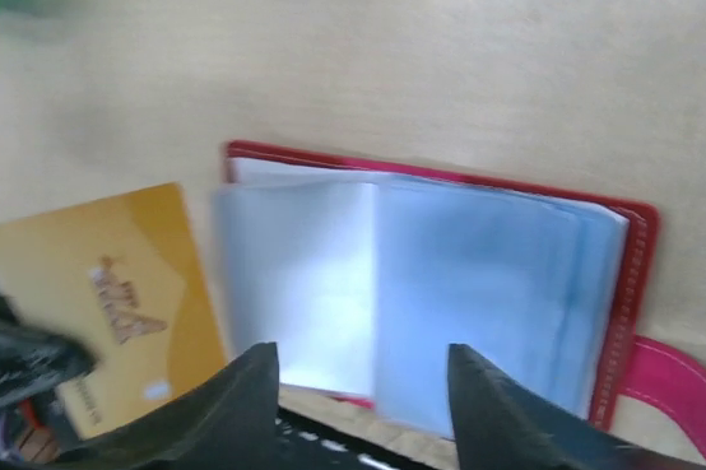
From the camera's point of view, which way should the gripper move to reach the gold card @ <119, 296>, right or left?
left
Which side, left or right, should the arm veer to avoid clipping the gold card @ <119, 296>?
right
